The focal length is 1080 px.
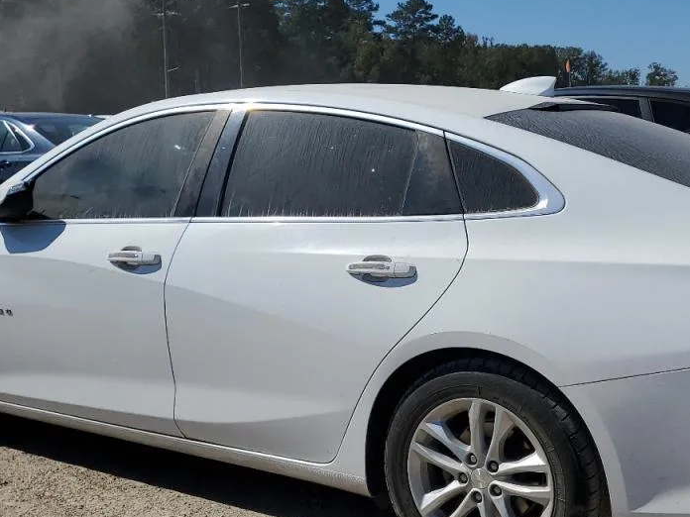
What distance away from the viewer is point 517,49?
7101 centimetres

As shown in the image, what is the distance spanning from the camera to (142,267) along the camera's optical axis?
13.6 feet

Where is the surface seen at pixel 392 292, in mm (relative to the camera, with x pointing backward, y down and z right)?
(-3495, 111, 153)

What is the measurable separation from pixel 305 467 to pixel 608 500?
1.13m

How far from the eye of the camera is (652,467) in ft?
9.89

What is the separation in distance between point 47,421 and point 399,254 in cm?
199

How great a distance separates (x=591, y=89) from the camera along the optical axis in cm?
910

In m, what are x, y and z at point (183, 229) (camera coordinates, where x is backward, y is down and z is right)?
(-4.10, -0.11, -0.60)

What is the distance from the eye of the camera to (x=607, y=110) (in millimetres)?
4350

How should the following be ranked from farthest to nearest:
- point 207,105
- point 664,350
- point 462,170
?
point 207,105, point 462,170, point 664,350

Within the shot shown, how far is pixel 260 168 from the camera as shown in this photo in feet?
13.3

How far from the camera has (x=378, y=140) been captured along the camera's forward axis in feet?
12.5

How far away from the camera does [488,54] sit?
71733 mm

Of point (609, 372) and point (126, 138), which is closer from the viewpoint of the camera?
point (609, 372)

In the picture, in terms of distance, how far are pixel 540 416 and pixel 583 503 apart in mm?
290

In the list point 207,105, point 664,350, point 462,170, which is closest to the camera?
point 664,350

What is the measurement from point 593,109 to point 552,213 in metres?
1.08

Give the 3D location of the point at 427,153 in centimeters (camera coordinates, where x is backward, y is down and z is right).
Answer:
(-367, -35, 28)

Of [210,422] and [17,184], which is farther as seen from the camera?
[17,184]

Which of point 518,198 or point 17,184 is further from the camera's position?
point 17,184

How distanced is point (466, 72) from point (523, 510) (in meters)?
69.6

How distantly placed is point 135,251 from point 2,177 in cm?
840

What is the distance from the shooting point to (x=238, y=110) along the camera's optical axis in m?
4.21
